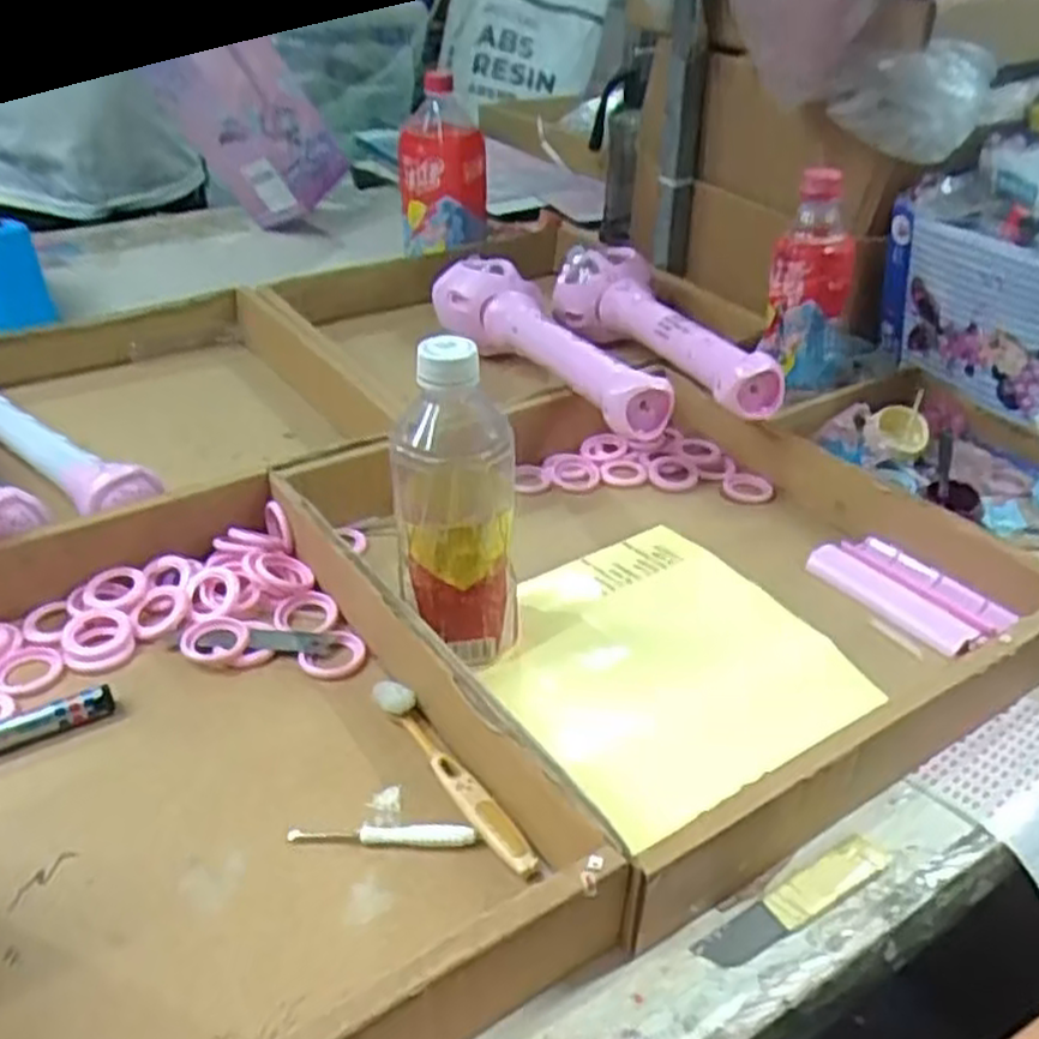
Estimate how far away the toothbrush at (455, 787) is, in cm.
46.1
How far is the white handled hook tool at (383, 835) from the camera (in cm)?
43.3
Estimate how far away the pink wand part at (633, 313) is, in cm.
81.5
